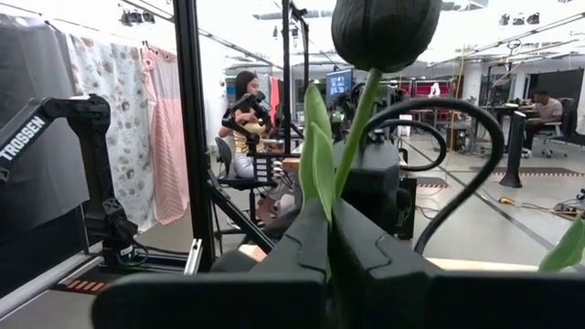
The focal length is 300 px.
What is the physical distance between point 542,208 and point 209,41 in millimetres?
4939

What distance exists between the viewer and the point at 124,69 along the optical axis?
2611 mm

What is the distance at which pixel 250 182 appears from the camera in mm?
2205

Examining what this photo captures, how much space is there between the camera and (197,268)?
613 millimetres

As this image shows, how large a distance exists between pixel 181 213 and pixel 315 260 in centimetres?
340.9

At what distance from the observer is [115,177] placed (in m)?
2.535

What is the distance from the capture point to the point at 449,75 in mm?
5105

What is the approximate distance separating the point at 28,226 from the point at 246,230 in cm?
211.0

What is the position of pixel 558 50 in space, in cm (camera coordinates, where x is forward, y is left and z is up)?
(456.3, -414.1, 172.7)

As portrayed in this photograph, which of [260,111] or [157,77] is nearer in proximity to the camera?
[260,111]

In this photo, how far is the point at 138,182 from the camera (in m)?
2.807

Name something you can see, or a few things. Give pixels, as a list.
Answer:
- near-black tulip [384, 32]

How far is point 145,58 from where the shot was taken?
9.206 ft

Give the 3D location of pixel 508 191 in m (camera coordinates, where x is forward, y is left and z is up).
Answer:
(3.505, -2.596, -0.349)

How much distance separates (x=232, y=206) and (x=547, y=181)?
4728 mm

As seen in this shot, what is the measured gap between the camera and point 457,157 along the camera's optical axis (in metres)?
5.108

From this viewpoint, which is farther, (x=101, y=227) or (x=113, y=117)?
(x=113, y=117)

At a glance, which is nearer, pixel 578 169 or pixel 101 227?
pixel 101 227
